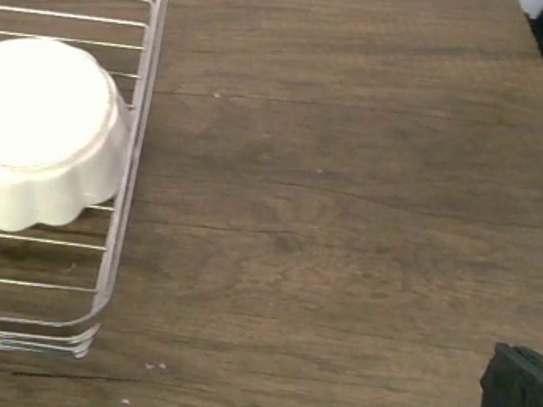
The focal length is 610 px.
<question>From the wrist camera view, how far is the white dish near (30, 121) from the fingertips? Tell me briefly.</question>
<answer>About 0.309 m.</answer>
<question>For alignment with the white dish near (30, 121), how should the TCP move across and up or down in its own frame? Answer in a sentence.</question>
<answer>Move the gripper 0.103 m to the left and 0.068 m down.</answer>
